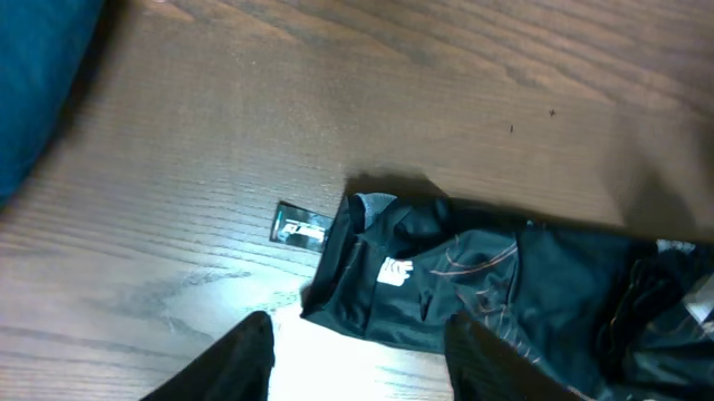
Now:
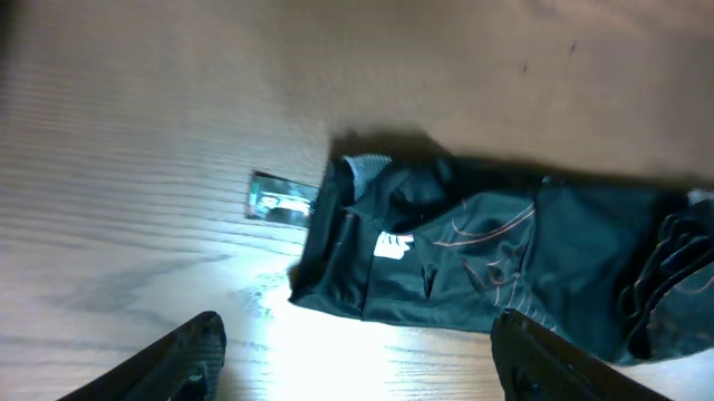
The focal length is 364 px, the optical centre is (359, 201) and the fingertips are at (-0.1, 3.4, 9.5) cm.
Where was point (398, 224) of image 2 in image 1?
[400, 252]
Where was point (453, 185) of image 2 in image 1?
[448, 222]
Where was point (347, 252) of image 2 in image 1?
[354, 275]
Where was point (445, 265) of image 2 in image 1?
[440, 292]
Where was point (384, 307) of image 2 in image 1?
[384, 329]
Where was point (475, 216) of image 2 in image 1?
[467, 250]
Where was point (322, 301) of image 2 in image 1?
[331, 318]
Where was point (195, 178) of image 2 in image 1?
[230, 204]
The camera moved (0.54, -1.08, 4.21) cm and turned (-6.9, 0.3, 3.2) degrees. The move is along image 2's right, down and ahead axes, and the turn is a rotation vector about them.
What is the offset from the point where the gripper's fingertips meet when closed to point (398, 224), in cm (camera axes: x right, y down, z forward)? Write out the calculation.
Match in image 1: (400, 252)
Lens distortion: small
With the camera's turn undone = (400, 252) rotated by (6.9, -0.3, -3.2) degrees = (399, 206)
Disparity in y = 206 − 224 = -18 px
Pixels from centre = 206 − 201 = 5 px
Depth = (focal length × move down − pixels from centre × move ahead) ÷ disparity = (364 × (-1.08) − 5 × 4.21) ÷ (-18) = (-393.12 − 21.05) ÷ (-18) = -414.17 ÷ (-18) = 23.0 cm
Right of the camera = (x − centre x) × depth ÷ focal length = (398 − 359) × 23.0 ÷ 364 = 2.5 cm
Down from the camera = (y − centre y) × depth ÷ focal length = (224 − 201) × 23.0 ÷ 364 = 1.5 cm
Offset = (right, down, depth) − fingertips = (2.5, 1.5, 23.0) − (-0.1, 3.4, 9.5) = (2.6, -1.9, 13.5) cm
Between the fingers? no
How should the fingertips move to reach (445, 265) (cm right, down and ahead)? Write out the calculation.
Match in image 1: (440, 292)
Lens distortion: small
With the camera's turn undone = (440, 292) rotated by (6.9, -0.3, -3.2) degrees = (440, 242)
Disparity in y = 242 − 265 = -23 px
Pixels from centre = 242 − 201 = 41 px
Depth = (focal length × move down − pixels from centre × move ahead) ÷ disparity = (364 × (-1.08) − 41 × 4.21) ÷ (-23) = (-393.12 − 172.61) ÷ (-23) = -565.73 ÷ (-23) = 24.6 cm
Right of the camera = (x − centre x) × depth ÷ focal length = (445 − 359) × 24.6 ÷ 364 = 5.8 cm
Down from the camera = (y − centre y) × depth ÷ focal length = (265 − 201) × 24.6 ÷ 364 = 4.3 cm
Offset = (right, down, depth) − fingertips = (5.8, 4.3, 24.6) − (-0.1, 3.4, 9.5) = (5.9, 0.9, 15.1) cm
Between the fingers? no
